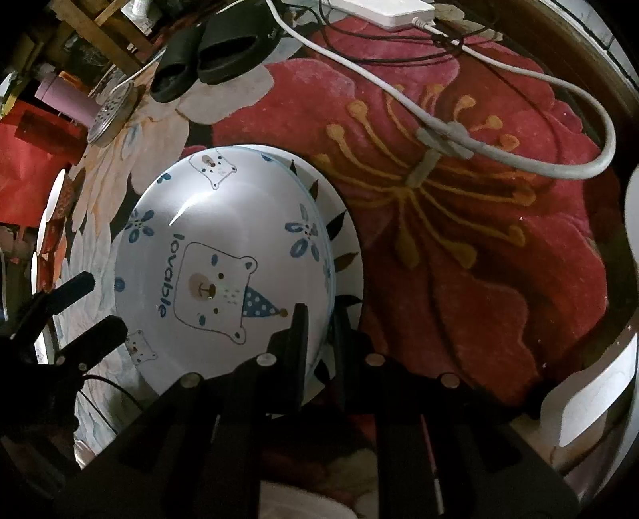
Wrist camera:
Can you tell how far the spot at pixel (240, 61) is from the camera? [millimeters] ~209 millimeters
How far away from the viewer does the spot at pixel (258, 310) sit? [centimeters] ~15.4 centimeters
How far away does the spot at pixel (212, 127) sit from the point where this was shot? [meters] ~0.217 meters
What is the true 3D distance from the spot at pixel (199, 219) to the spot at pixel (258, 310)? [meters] ~0.086 meters
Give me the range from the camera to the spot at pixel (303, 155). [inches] ~7.2 inches
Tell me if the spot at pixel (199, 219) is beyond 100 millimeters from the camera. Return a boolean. True
